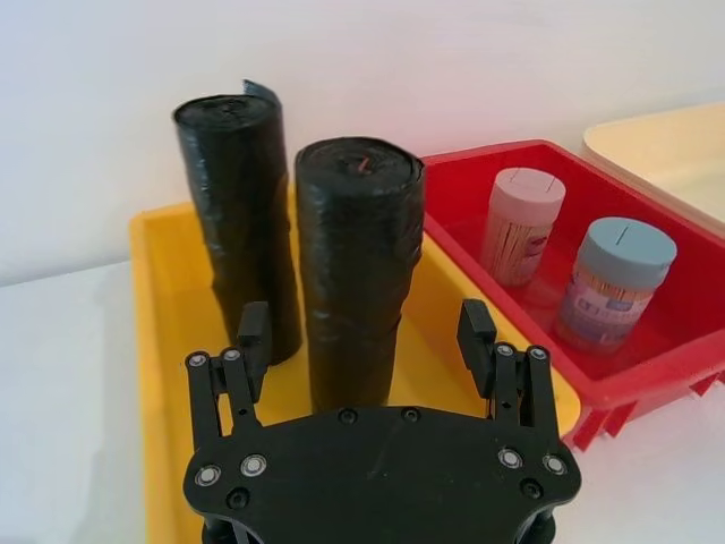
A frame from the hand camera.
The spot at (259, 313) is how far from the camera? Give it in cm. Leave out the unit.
16.9
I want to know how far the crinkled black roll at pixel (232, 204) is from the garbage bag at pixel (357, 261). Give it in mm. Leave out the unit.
86
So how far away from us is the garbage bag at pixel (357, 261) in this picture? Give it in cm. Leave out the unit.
17.8
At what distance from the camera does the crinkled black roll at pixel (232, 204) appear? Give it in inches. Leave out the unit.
8.9
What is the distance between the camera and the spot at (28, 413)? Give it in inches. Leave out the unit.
10.9
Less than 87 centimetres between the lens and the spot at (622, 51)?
Yes
